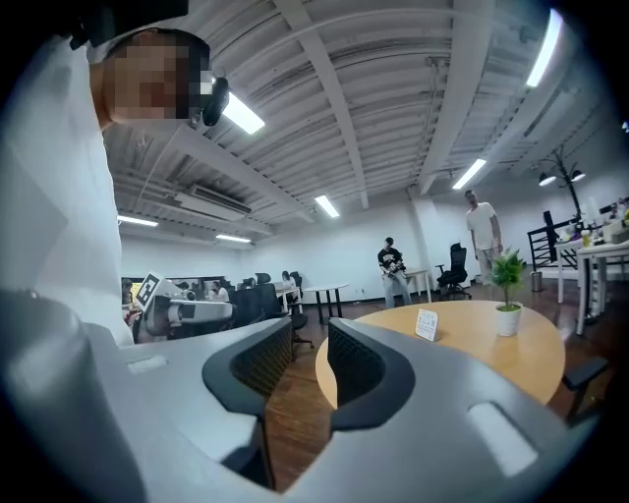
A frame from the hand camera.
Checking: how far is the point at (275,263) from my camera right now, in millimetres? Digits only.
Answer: 5398
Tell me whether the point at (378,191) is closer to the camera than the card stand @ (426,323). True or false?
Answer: False.
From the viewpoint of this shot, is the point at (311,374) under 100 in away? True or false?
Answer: True.
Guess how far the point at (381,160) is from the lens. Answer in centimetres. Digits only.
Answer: 266.1
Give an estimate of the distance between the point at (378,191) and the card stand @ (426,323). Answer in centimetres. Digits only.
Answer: 426.9
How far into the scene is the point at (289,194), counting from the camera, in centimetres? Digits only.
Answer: 354.1
